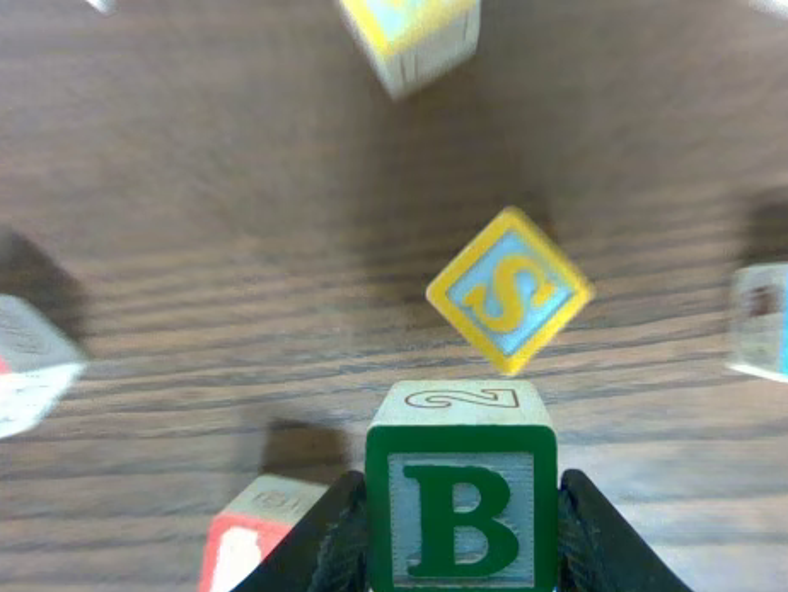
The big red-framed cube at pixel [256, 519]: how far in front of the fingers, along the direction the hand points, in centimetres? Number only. 2.9
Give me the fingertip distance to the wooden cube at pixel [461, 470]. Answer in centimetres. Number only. 1.6
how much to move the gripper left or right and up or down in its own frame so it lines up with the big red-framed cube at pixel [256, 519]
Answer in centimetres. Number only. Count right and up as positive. [-4.8, -3.5]
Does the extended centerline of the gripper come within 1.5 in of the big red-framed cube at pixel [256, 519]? no
